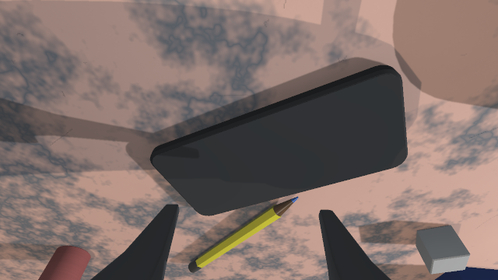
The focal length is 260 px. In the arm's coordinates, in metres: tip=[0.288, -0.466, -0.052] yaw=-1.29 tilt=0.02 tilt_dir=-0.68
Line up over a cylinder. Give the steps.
Cylinder: at (66, 264)
Where the gripper would land: (249, 167)
Gap right in the picture: about -0.163 m
Gap up in the picture: about -0.120 m
Picture right, in the arm's axes = (cos(yaw), sin(yaw)) = (cos(-1.29), sin(-1.29)) = (0.277, -0.961)
Picture up, in the arm's axes = (-sin(yaw), cos(yaw)) = (0.961, 0.277)
Move = gap right * picture right + gap up * picture up = -0.163 * (0.277, -0.961) + (-0.120) * (0.961, 0.277) = (-0.160, 0.123) m
Target = tip + move = (0.288, -0.466) + (-0.160, 0.123) = (0.128, -0.343) m
Length of the move = sqrt((-0.160)^2 + 0.123^2) = 0.202 m
Lined up already (within 0.02 m)? 0.202 >= 0.02, so no
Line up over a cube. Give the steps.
Cube: at (442, 249)
Where the gripper would land: (249, 167)
Gap right in the picture: about 0.155 m
Gap up in the picture: about -0.077 m
Picture right, in the arm's axes = (cos(yaw), sin(yaw)) = (cos(-1.29), sin(-1.29)) = (0.277, -0.961)
Picture up, in the arm's axes = (-sin(yaw), cos(yaw)) = (0.961, 0.277)
Move = gap right * picture right + gap up * picture up = 0.155 * (0.277, -0.961) + (-0.077) * (0.961, 0.277) = (-0.031, -0.170) m
Target = tip + move = (0.288, -0.466) + (-0.031, -0.170) = (0.257, -0.636) m
Length of the move = sqrt((-0.031)^2 + (-0.170)^2) = 0.173 m
Lined up already (within 0.02 m)? 0.173 >= 0.02, so no
